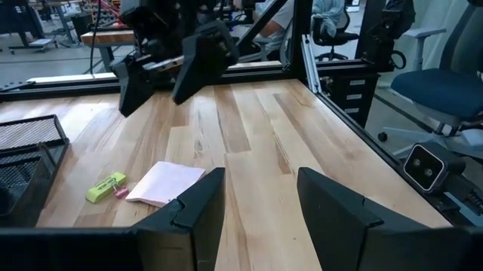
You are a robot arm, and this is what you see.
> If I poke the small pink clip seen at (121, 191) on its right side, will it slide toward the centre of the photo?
no
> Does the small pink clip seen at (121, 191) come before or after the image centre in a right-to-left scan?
after
